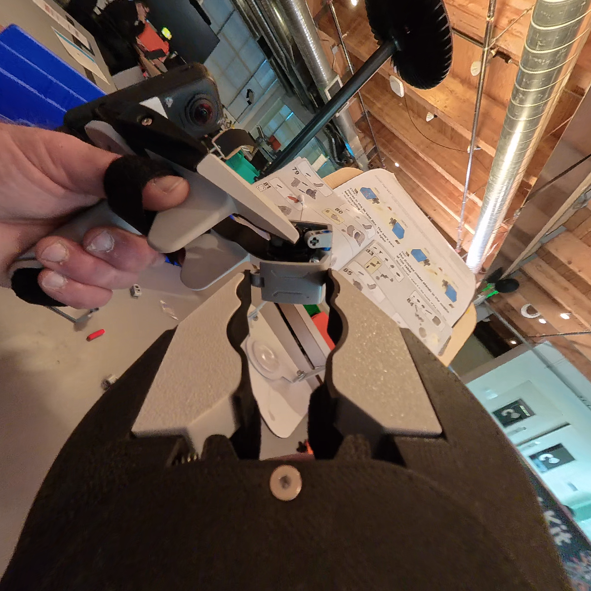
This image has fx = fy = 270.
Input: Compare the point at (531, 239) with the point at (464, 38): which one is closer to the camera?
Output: point at (464, 38)
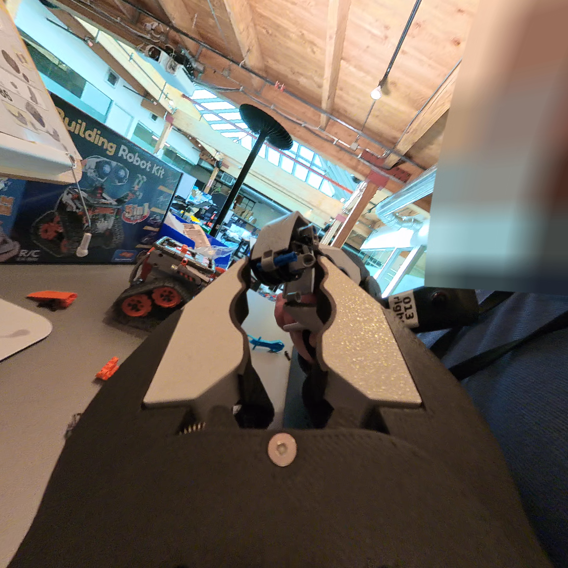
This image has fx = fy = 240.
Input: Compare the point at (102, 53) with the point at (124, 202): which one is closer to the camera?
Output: point at (124, 202)
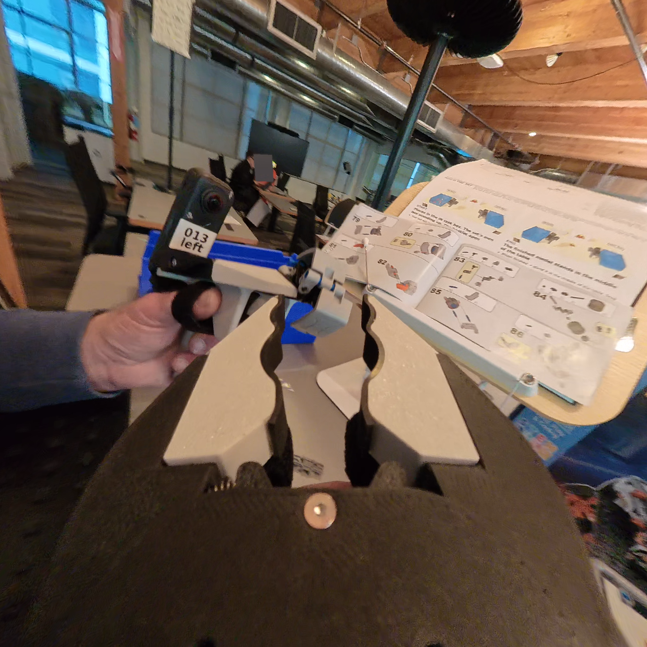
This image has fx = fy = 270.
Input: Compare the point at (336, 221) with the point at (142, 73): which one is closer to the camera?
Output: point at (336, 221)
